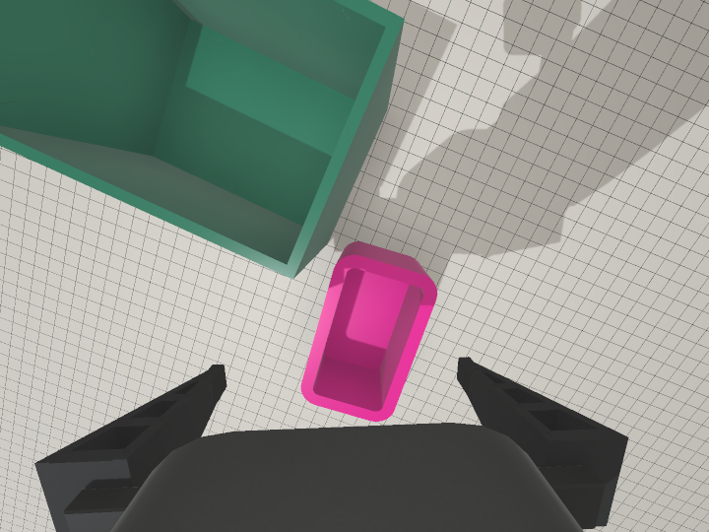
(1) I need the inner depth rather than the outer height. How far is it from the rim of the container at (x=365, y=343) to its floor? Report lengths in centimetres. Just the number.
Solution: 4.8
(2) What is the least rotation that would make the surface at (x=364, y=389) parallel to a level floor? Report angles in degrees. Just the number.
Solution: 90
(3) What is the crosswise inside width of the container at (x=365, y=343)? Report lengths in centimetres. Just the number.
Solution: 4.8
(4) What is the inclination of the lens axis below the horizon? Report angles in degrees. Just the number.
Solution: 77
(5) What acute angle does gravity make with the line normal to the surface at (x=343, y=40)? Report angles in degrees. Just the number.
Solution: 90
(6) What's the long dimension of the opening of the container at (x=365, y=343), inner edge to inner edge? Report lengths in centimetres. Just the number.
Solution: 9.1
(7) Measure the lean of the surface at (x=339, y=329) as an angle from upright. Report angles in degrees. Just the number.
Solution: 90
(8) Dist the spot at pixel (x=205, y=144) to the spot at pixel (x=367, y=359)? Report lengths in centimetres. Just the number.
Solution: 20.6
